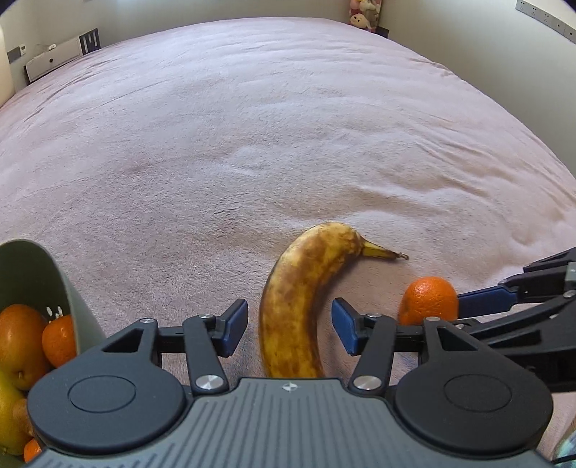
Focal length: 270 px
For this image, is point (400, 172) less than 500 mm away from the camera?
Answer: Yes
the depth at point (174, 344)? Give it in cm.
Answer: About 9.4 cm
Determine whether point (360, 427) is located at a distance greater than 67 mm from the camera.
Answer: No
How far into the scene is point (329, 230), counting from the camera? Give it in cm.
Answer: About 18.7 cm
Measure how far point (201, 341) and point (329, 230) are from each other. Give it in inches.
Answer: About 4.9 in
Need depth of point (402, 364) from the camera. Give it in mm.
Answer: About 163 mm
